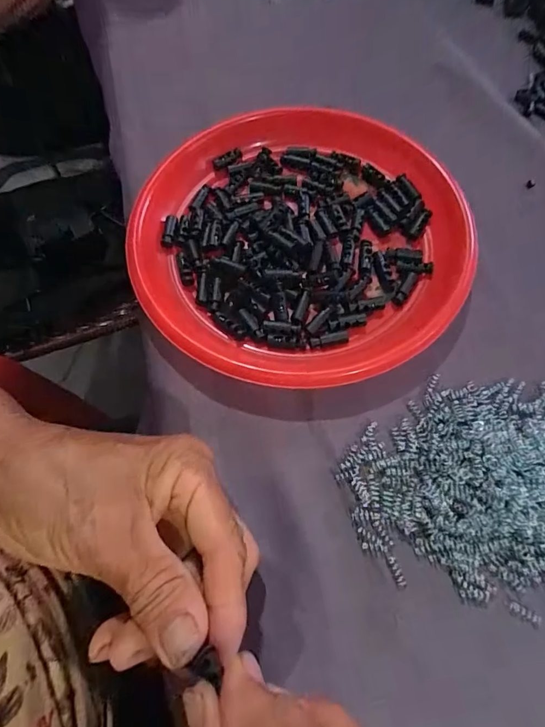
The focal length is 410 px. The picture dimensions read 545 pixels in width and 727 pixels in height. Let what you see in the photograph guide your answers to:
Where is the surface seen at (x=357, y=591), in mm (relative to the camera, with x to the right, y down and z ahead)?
(43, 113, 217)

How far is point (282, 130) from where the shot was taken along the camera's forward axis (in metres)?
0.318

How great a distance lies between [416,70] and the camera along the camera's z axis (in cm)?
60.0

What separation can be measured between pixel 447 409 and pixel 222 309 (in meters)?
0.152

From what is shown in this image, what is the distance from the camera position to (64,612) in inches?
10.22

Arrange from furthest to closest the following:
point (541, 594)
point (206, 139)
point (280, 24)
1. point (280, 24)
2. point (206, 139)
3. point (541, 594)

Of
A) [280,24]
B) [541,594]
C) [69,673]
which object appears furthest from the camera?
[280,24]

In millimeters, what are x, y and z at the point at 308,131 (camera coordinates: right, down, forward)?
(29, -186, 315)

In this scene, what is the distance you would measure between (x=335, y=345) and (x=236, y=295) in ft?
0.239

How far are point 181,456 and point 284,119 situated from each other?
0.274 m

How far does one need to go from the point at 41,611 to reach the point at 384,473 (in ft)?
0.681

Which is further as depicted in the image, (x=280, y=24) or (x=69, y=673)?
(x=280, y=24)

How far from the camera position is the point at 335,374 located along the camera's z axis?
9.41 inches

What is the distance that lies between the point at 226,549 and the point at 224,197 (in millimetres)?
242

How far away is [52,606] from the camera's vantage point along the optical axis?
25.5 centimetres

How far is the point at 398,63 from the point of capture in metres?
0.583

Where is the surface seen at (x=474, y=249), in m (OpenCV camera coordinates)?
(0.131, -0.075, 0.262)

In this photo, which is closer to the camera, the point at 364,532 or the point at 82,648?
the point at 364,532

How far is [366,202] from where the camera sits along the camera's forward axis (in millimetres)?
298

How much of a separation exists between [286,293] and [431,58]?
0.554 metres

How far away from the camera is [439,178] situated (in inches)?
11.23

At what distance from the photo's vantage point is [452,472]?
22.9cm

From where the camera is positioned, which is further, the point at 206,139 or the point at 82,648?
the point at 206,139
